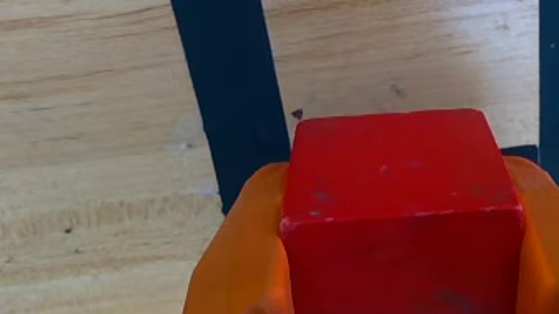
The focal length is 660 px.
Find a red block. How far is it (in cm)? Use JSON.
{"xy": [401, 210], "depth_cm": 11.1}
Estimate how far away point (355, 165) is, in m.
0.123
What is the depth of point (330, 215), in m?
0.111
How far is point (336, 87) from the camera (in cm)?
15.6
